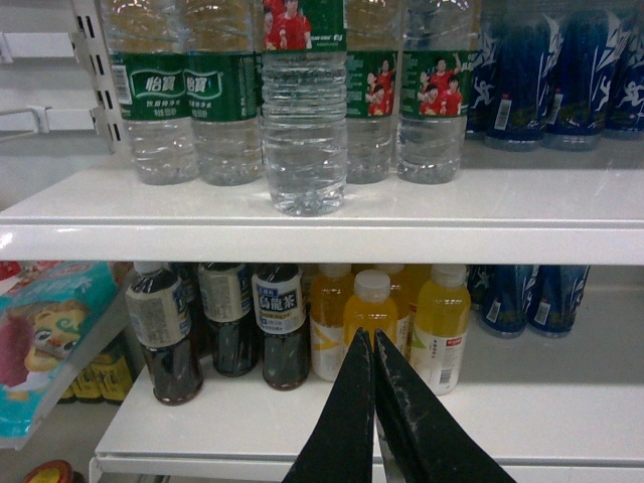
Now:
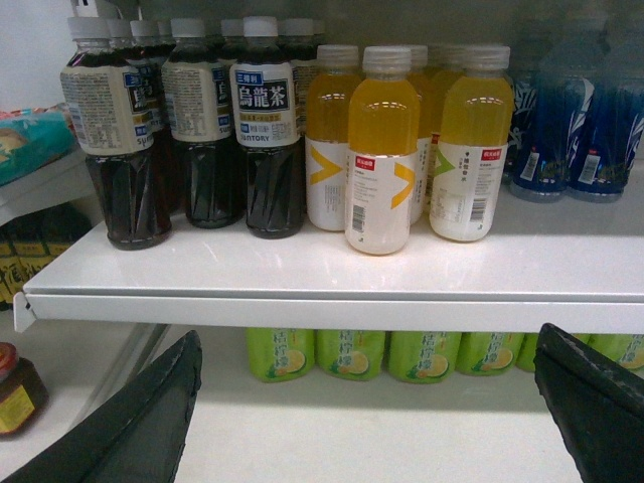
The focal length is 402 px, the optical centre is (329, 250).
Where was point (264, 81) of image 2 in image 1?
[278, 294]
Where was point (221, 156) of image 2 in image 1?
[243, 326]
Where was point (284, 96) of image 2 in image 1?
[294, 299]
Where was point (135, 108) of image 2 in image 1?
[180, 311]
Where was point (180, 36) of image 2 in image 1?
hidden
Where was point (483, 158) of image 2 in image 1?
[447, 345]
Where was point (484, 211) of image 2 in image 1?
[450, 377]
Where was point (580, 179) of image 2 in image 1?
[536, 318]
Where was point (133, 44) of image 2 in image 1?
hidden
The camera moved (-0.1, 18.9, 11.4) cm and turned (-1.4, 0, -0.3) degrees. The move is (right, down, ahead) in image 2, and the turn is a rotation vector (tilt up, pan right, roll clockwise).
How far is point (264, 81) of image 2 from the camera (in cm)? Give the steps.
Match in image 1: (278, 294)
Lens distortion: small
With the camera's turn undone = (278, 294) rotated by (1.4, 0, 0.3) degrees = (278, 284)
Shift in y = 284 − 81 = 203 px
Pixels from centre = 284 − 250 = 34 px
Depth = (focal length × move down − pixels from centre × move ahead) ÷ shift = (402 × 18.9 − 34 × 11.4) ÷ 203 = (7597.8 − 387.6) ÷ 203 = 7210.2 ÷ 203 = 35.5 cm
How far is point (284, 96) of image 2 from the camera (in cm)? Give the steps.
Match in image 1: (294, 299)
Lens distortion: small
With the camera's turn undone = (294, 299) rotated by (1.4, 0, 0.3) degrees = (294, 289)
Shift in y = 289 − 96 = 193 px
Pixels from centre = 289 − 250 = 39 px
Depth = (focal length × move down − pixels from centre × move ahead) ÷ shift = (402 × 18.9 − 39 × 11.4) ÷ 193 = (7597.8 − 444.6) ÷ 193 = 7153.2 ÷ 193 = 37.1 cm
